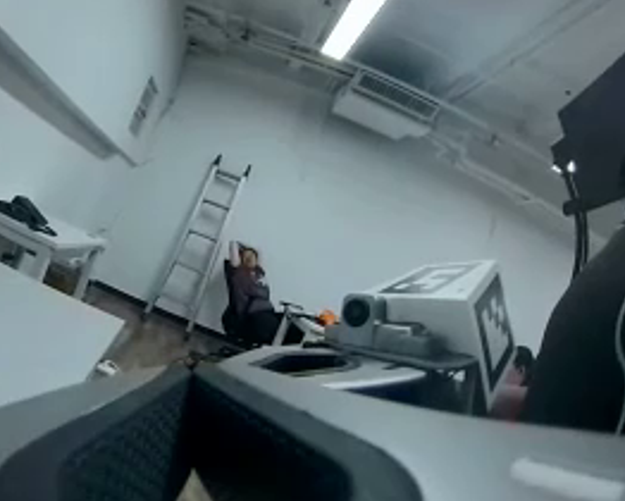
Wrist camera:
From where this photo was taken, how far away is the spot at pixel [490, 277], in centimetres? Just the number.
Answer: 21.2
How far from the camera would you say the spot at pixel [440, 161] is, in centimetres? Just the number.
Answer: 429.8
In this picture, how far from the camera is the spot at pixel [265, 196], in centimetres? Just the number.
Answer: 378.2
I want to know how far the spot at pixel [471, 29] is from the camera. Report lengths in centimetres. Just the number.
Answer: 270.4
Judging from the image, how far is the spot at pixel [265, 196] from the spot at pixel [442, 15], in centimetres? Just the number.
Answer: 236.5
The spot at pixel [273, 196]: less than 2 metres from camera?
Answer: no
